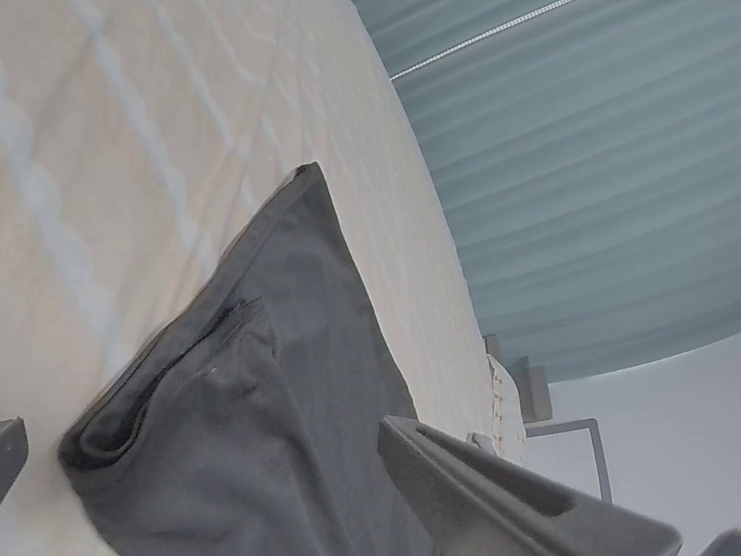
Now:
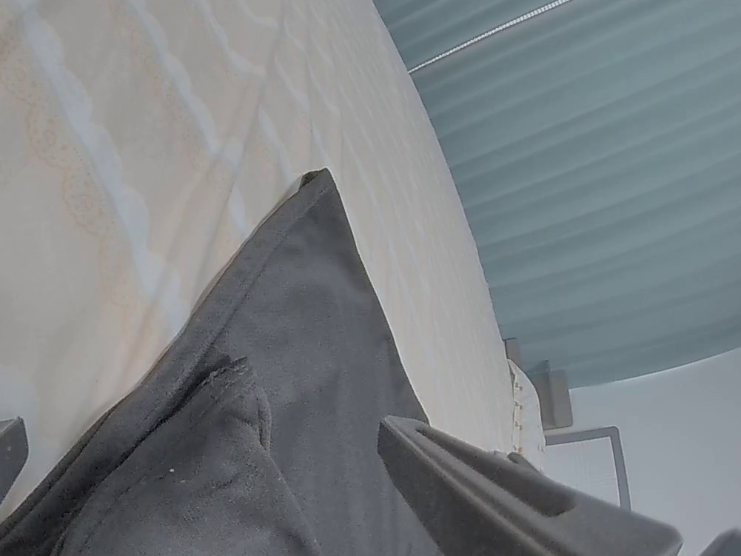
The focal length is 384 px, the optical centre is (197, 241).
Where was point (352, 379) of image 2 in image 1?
[340, 335]
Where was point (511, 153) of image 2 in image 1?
[490, 157]
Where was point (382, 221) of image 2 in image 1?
[364, 212]
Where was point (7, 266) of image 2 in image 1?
[97, 217]
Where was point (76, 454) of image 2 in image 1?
[147, 353]
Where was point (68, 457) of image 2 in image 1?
[141, 355]
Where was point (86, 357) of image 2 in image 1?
[150, 286]
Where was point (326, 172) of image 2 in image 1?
[315, 165]
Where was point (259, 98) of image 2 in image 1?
[262, 103]
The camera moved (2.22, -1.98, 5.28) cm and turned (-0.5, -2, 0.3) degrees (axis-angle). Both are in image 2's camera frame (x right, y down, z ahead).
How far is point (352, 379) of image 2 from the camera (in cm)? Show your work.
Match in image 1: (340, 335)
Lens distortion: too large to triangulate
Estimated depth ≈ 24.1 cm
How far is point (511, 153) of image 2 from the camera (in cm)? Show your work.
Match in image 1: (490, 157)
Lens distortion: too large to triangulate
Estimated depth ≈ 121.2 cm
